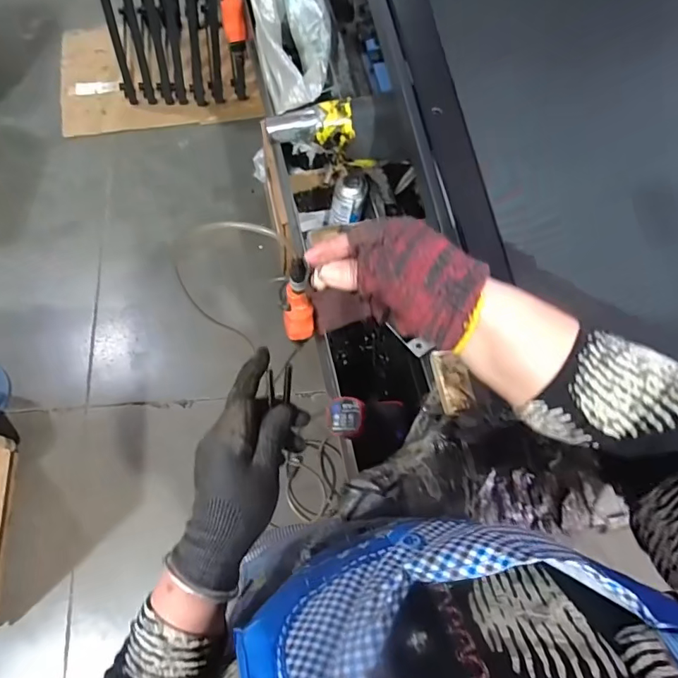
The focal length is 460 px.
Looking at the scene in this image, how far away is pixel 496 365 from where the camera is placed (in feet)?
1.188

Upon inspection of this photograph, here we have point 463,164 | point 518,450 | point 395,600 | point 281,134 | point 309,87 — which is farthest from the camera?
point 309,87

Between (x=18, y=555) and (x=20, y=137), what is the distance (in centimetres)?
147.8

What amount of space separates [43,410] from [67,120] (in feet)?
4.218

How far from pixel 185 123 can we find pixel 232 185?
1.517 ft

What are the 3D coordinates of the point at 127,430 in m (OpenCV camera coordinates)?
(-0.665, 0.289, 1.383)

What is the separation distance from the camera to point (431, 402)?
572mm

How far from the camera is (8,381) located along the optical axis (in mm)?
1476

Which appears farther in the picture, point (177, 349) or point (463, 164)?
point (177, 349)

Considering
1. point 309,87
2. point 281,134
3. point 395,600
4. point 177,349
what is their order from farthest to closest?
point 177,349 > point 309,87 > point 281,134 > point 395,600

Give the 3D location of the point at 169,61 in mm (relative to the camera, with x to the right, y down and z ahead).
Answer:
(-690, -1120, 1868)

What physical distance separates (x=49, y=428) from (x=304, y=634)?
4.765 feet

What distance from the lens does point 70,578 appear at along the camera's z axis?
4.034ft

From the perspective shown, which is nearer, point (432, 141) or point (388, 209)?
point (432, 141)

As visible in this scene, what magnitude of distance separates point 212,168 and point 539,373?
1.719m

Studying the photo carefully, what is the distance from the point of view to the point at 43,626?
1.189 meters

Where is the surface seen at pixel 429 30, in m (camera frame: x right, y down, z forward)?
(0.115, -0.404, 0.644)

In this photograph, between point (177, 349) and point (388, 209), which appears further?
point (177, 349)

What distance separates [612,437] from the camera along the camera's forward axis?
34.4 centimetres

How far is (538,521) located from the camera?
0.498 metres

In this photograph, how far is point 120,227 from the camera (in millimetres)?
1691

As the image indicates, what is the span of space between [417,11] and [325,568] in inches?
27.38

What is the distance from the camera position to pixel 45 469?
133.9 cm
